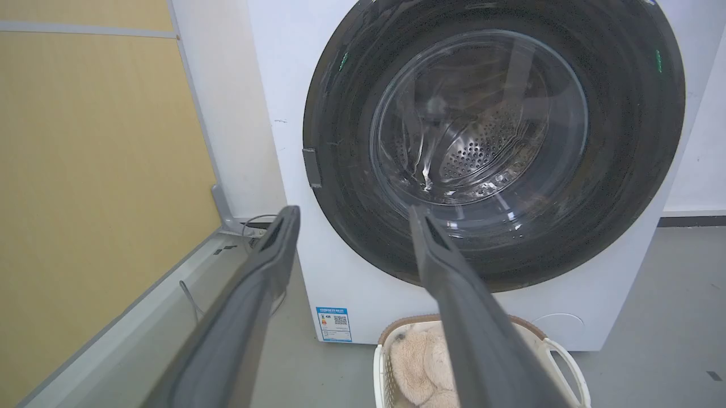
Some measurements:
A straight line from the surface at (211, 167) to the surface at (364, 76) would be 35.5 inches long.
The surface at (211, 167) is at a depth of 41.8 inches.
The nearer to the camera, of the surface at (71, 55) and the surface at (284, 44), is the surface at (284, 44).
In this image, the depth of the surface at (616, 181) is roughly 14.3 inches.
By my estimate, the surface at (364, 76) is 14.6 inches from the camera.
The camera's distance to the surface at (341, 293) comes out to 22.3 inches.
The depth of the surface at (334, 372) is 24.1 inches.
